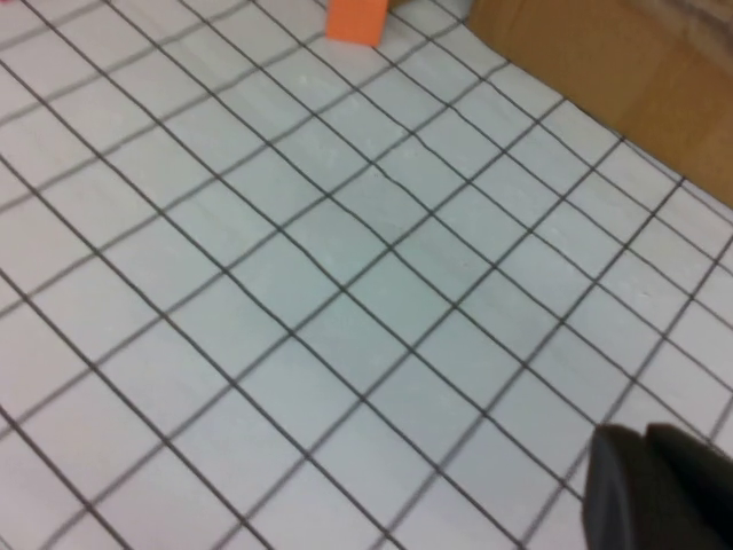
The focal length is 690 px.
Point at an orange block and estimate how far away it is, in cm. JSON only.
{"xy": [355, 20], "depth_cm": 45.4}
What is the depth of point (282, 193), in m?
0.395
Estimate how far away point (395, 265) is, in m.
0.388
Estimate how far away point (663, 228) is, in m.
0.452
